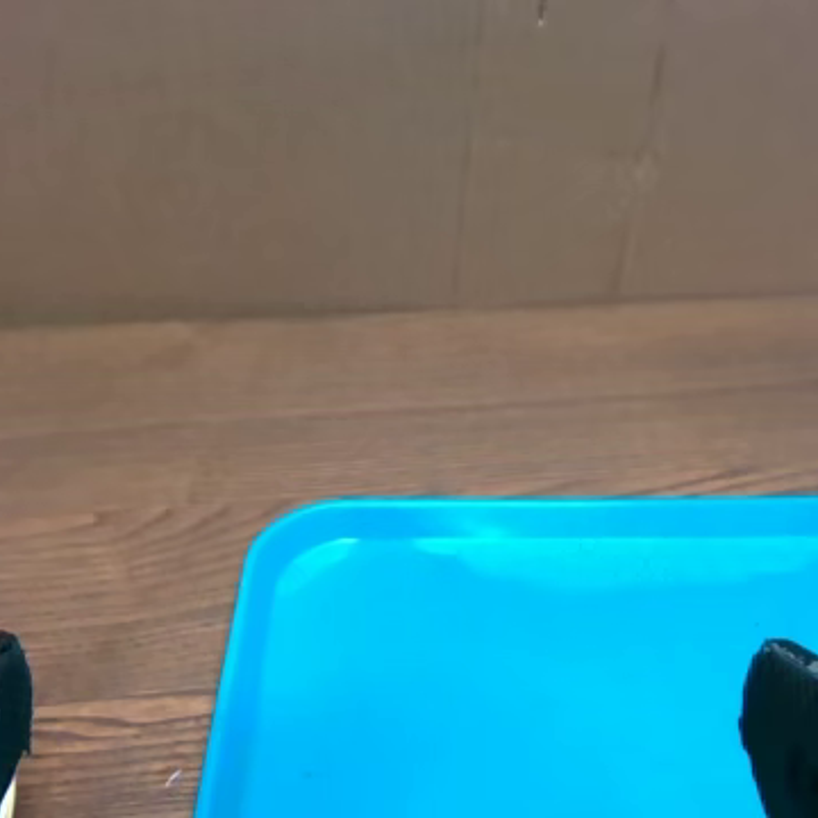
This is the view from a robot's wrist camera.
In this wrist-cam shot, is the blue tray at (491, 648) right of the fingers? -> Yes.
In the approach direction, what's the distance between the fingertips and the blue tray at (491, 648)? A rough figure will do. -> Roughly 16 centimeters.
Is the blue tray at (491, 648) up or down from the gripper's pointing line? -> Down.
